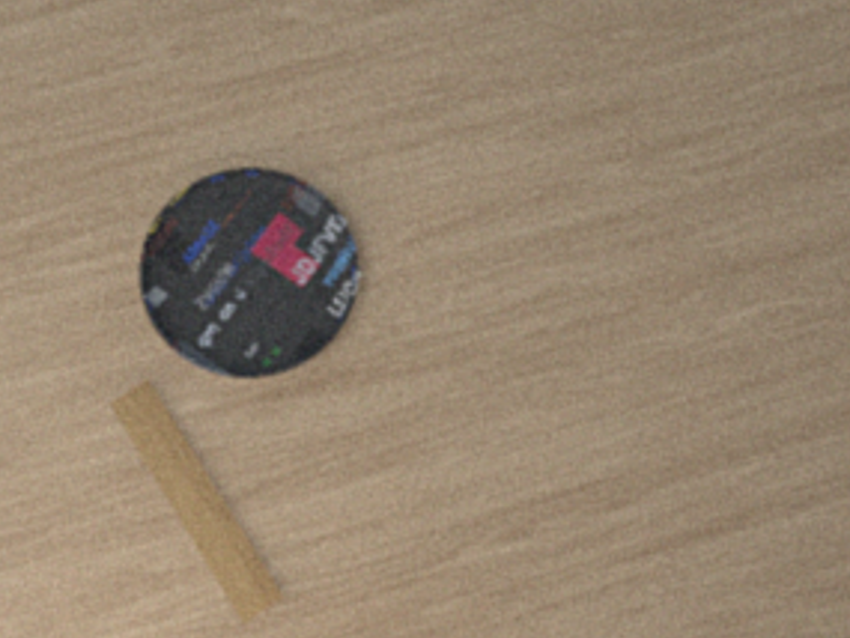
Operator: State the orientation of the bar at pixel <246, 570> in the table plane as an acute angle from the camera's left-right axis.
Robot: 56°
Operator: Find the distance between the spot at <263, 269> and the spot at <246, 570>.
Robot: 19.7 cm
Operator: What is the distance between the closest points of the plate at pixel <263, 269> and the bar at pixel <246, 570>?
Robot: 2.5 cm
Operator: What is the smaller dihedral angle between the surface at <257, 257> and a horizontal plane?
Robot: 0°
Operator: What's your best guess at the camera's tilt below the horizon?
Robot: 75°
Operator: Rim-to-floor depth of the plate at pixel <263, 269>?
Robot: 0.8 cm
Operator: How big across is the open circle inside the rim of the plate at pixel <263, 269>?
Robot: 14.0 cm
